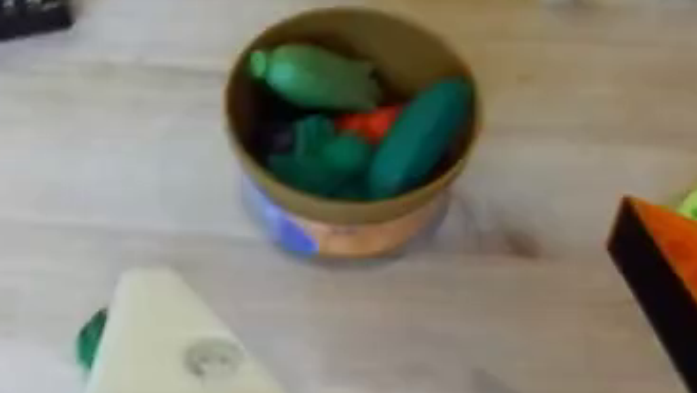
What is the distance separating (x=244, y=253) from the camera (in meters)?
0.426

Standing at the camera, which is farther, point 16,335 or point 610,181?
point 610,181

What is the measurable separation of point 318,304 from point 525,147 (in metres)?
0.182

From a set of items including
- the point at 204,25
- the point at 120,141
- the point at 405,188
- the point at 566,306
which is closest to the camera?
the point at 405,188

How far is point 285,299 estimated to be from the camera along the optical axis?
41.3cm

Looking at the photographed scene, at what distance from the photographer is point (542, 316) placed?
1.371ft

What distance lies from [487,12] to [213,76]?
218mm

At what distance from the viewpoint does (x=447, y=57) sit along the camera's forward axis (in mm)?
401

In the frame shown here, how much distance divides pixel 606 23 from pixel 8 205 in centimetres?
45.3

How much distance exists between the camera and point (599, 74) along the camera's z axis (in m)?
0.517

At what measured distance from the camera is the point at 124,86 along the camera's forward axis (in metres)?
0.486

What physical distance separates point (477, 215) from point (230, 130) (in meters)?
0.177

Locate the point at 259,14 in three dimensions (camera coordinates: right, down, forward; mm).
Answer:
(-69, -141, 530)

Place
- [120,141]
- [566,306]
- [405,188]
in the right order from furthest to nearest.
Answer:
[120,141] → [566,306] → [405,188]

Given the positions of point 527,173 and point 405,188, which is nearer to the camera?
point 405,188

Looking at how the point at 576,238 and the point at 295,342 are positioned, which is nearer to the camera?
the point at 295,342

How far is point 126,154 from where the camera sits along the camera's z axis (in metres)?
0.457

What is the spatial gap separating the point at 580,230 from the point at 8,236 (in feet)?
1.182

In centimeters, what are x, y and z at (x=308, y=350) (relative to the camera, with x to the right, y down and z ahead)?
(-2.3, 8.8, 39.8)

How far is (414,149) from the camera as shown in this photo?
0.369m

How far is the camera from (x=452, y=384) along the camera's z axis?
15.53 inches

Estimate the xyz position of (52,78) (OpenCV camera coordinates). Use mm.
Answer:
(-214, -85, 485)
